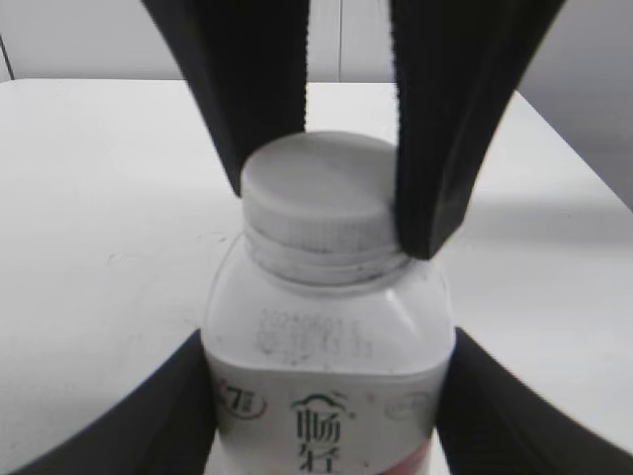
Determine the distance from the surface at (x=320, y=218) to the surface at (x=393, y=289).
=> 0.024 metres
Depth check: is the surface at (x=161, y=63) in front of the surface at (x=320, y=218) from the camera's point of view? Answer yes or no.
=> No
From the surface at (x=563, y=409), how far is the surface at (x=161, y=63)?
=> 0.534 metres
Would you say the surface at (x=479, y=432) or the surface at (x=563, y=409) is farther from the camera?
=> The surface at (x=563, y=409)
the depth at the surface at (x=346, y=429)?
=> 0.103 metres
